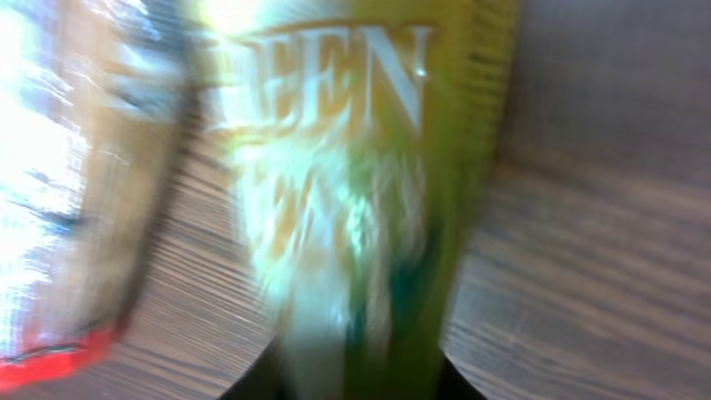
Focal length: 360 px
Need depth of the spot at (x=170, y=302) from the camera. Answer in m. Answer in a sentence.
It's roughly 0.189 m from the lens.

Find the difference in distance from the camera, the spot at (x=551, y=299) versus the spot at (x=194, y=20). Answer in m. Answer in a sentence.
It's 0.022 m deeper.

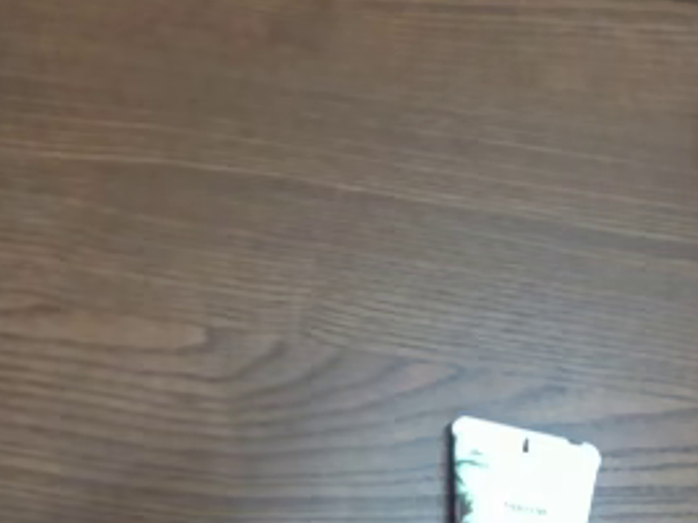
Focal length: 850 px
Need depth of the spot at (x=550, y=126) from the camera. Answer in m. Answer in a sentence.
It's roughly 0.493 m from the lens.

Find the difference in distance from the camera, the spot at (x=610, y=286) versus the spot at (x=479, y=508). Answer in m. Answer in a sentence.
It's 0.065 m deeper.

